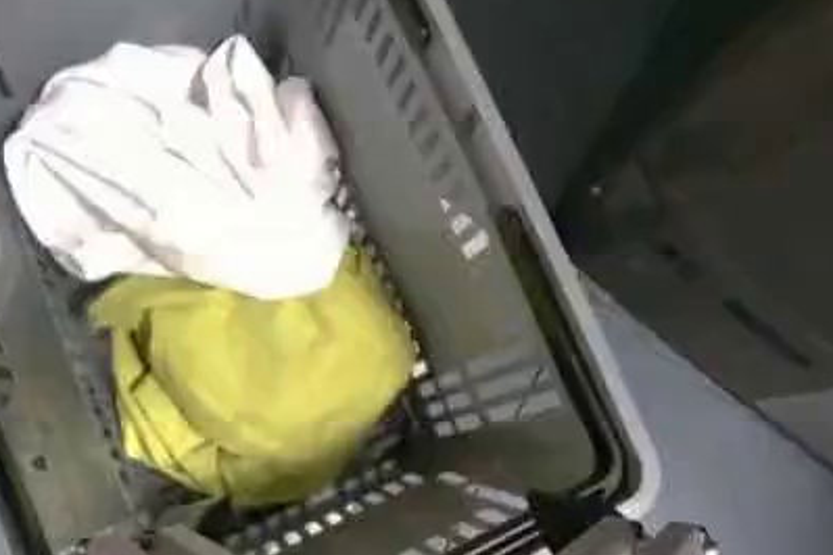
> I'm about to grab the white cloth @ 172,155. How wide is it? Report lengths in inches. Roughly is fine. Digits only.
6
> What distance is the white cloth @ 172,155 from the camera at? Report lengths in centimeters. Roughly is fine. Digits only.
45
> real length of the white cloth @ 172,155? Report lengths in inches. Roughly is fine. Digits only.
8
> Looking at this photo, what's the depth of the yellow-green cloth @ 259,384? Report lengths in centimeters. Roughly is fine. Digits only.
44
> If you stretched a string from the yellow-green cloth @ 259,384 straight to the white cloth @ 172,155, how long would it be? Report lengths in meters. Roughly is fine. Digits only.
0.16
